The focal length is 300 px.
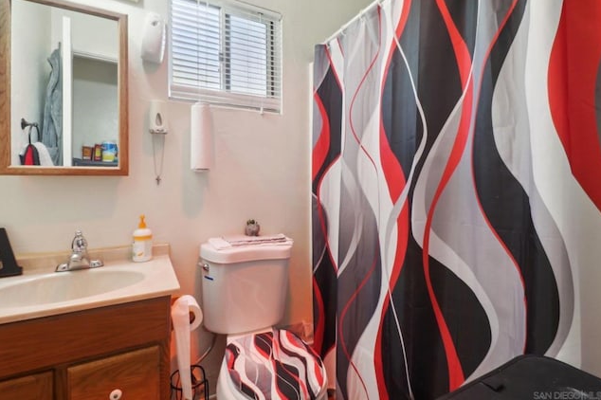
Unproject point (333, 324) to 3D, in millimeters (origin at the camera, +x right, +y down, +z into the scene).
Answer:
(165, 630, 1521)

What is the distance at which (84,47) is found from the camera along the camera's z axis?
118 centimetres

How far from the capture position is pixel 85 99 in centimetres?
118

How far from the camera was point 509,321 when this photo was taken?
81 cm

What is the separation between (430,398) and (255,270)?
802mm

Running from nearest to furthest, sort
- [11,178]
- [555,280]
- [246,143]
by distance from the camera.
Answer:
[555,280]
[11,178]
[246,143]

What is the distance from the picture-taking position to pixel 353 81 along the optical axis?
1.33 m

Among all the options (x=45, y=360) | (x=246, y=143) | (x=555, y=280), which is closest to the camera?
(x=555, y=280)

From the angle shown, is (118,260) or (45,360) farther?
(118,260)

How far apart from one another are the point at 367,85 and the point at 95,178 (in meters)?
1.19

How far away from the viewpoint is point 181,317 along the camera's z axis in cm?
106

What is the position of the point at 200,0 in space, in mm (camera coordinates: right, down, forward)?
(-477, -953, 1438)

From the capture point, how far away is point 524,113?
77 centimetres

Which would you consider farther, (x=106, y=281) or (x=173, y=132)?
(x=173, y=132)

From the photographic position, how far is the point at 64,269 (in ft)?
3.66

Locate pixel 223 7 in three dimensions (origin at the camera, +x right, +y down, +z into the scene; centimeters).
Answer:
(-38, -96, 150)

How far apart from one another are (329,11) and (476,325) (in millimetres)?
1737

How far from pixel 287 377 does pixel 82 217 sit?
3.32 feet

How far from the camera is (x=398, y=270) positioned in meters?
1.06

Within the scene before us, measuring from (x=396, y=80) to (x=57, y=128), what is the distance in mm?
1286

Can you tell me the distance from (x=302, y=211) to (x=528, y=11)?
4.07 ft

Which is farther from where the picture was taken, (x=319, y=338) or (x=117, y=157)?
(x=319, y=338)

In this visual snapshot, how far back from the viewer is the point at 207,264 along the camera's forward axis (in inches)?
53.2
